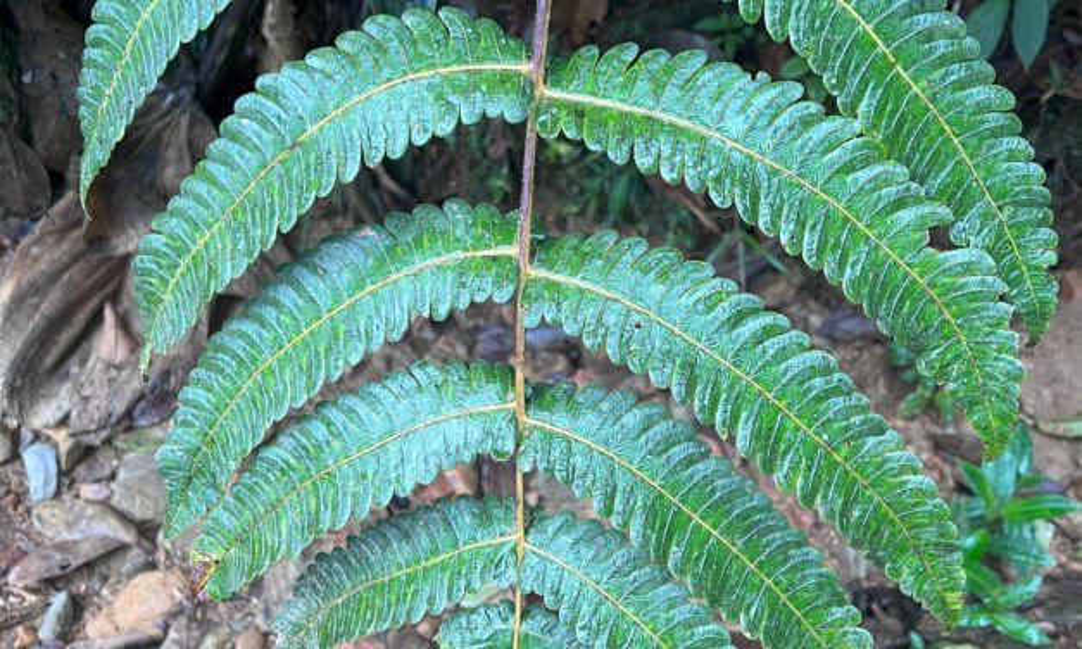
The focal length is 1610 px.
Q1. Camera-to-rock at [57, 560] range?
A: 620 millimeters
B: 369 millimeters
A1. A: 620 millimeters

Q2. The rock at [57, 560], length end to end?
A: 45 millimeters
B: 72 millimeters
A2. A: 45 millimeters

